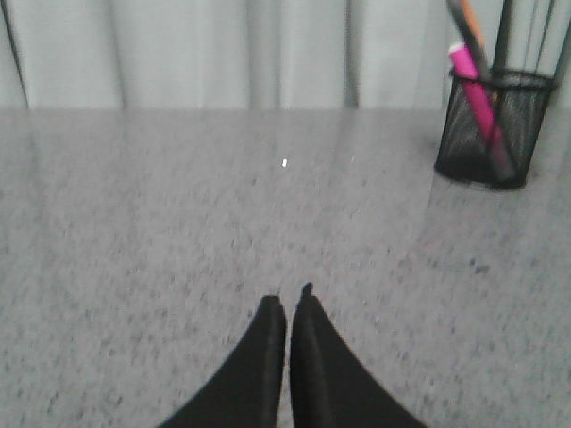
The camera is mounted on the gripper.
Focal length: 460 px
1. Which one is more distant from the lens: the surface at column 6, row 179 or the surface at column 81, row 243?
Probably the surface at column 6, row 179.
2. From the camera, how far is the surface at column 412, row 427 in meters?
0.066 m or so.
3. Is distance camera to the surface at column 508, row 132 smaller than 0.2 m? (yes/no)
No
